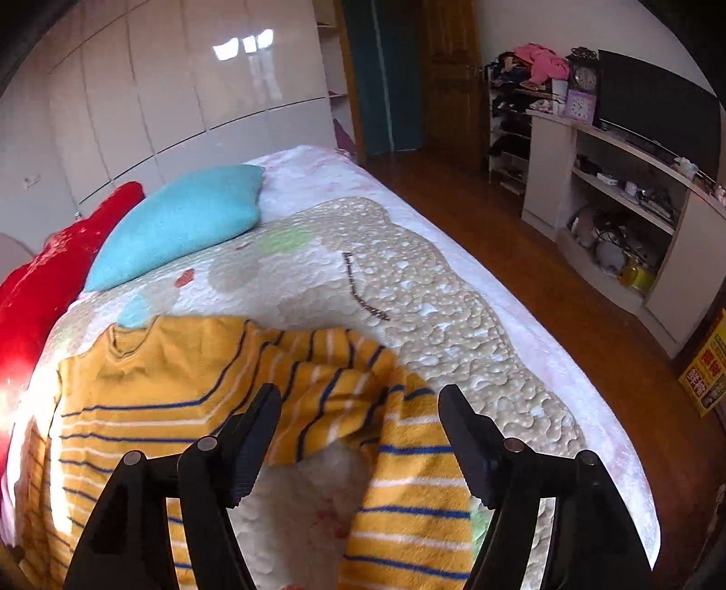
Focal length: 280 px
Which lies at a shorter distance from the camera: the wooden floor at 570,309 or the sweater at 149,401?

the sweater

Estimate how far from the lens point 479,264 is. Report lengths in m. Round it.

0.34 m

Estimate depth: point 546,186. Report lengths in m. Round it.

1.16 m

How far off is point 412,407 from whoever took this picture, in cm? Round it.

17 cm

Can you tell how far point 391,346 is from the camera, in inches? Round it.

10 in

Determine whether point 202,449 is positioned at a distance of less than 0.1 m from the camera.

yes

